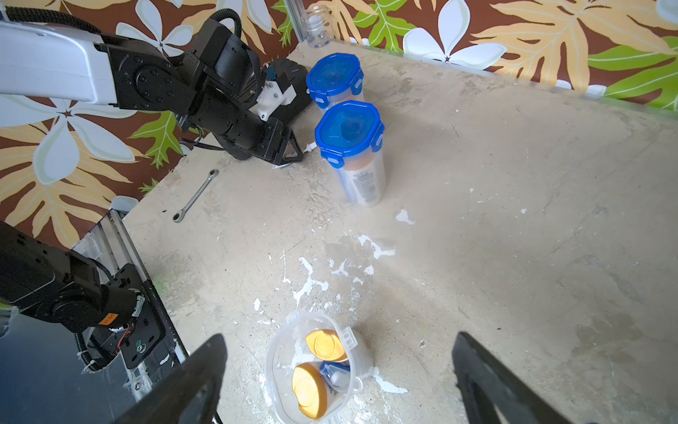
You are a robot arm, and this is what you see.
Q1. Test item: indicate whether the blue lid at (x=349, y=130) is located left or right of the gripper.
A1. Right.

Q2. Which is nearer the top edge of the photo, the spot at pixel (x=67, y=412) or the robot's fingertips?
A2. The robot's fingertips.

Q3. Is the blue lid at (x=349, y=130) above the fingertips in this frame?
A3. Yes.

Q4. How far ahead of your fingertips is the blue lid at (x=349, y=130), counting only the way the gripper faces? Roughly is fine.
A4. ~25 cm.

